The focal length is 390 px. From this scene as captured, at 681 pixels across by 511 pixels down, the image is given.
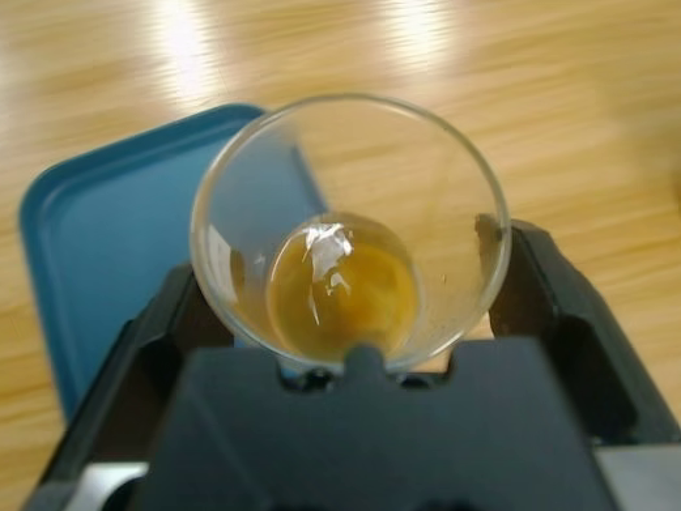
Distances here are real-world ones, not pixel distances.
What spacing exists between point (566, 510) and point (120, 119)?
1.006 feet

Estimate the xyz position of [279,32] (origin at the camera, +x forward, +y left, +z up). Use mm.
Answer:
(286, 44, 161)

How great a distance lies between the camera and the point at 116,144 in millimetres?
248

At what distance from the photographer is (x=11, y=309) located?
22.6cm

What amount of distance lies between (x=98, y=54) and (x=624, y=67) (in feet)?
1.227

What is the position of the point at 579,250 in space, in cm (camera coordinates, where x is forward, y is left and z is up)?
(23.2, -14.6, 0.3)

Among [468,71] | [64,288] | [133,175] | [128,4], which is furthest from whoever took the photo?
[128,4]

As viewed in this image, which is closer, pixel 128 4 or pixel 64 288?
pixel 64 288

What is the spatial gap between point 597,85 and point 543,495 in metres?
0.314

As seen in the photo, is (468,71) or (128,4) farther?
(128,4)

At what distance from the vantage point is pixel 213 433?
4.8 centimetres

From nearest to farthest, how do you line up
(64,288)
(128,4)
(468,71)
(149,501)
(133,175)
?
(149,501), (64,288), (133,175), (468,71), (128,4)

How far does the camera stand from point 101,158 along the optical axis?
0.815ft

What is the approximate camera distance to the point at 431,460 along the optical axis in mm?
43

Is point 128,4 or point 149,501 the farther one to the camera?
point 128,4

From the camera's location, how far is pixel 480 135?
0.846 ft

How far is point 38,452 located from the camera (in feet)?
0.661

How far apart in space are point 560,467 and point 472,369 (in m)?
0.015

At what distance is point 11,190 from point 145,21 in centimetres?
15.1

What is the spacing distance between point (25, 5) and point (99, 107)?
122 millimetres

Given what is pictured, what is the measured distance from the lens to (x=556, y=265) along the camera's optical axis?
0.285 feet

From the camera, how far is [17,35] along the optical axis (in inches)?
11.39

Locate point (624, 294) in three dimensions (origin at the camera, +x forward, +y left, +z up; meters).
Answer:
(0.223, -0.168, -0.023)
